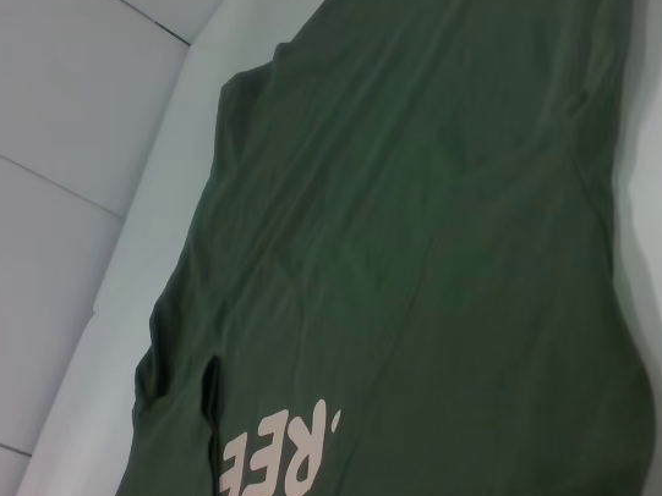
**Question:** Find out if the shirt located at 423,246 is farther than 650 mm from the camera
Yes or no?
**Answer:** No.

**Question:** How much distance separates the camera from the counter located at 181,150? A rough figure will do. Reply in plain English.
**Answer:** The scene depth at the counter located at 181,150 is 1043 mm.

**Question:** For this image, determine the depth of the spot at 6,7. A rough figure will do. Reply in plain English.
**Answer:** The depth of the spot at 6,7 is 1206 mm.

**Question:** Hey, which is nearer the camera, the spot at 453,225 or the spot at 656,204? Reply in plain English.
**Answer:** Checking the spot at 453,225 against the spot at 656,204, the one with less depth is the spot at 656,204.

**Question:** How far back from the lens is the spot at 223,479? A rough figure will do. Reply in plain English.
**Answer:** From the lens, the spot at 223,479 is about 455 mm away.

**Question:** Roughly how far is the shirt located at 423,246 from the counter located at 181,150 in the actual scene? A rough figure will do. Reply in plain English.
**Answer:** The Euclidean distance from the shirt located at 423,246 to the counter located at 181,150 measures 720 mm.

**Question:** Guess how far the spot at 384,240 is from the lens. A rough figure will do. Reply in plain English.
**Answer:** The spot at 384,240 lies at roughly 420 mm from the camera.

